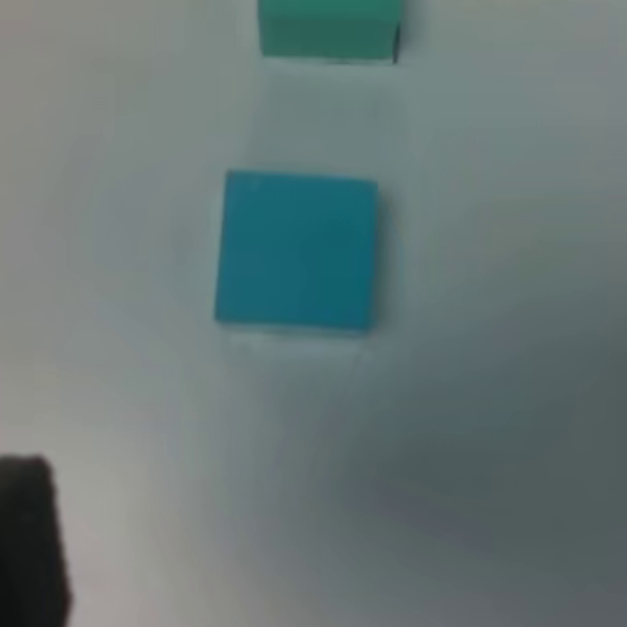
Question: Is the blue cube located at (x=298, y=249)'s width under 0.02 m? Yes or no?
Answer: No

